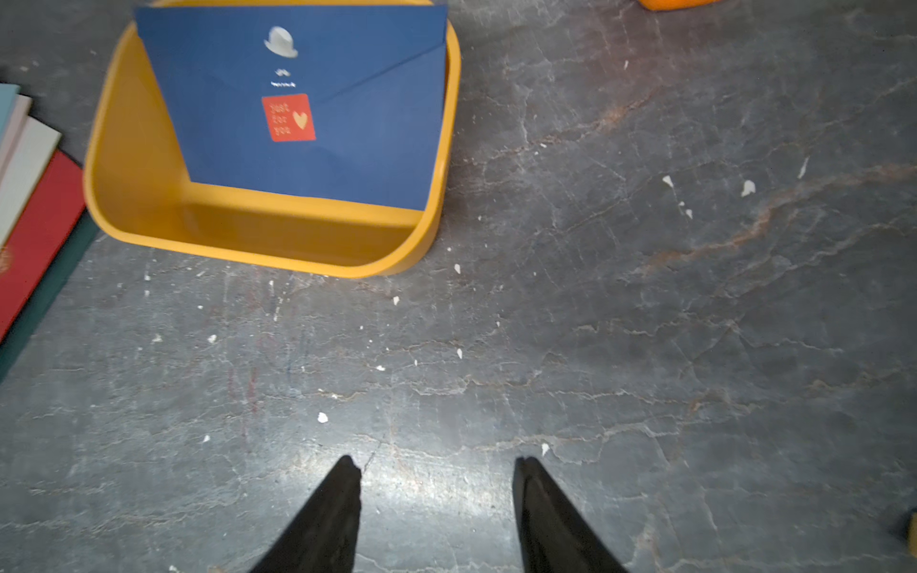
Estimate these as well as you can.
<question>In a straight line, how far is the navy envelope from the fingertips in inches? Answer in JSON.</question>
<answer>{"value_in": 7.7}</answer>
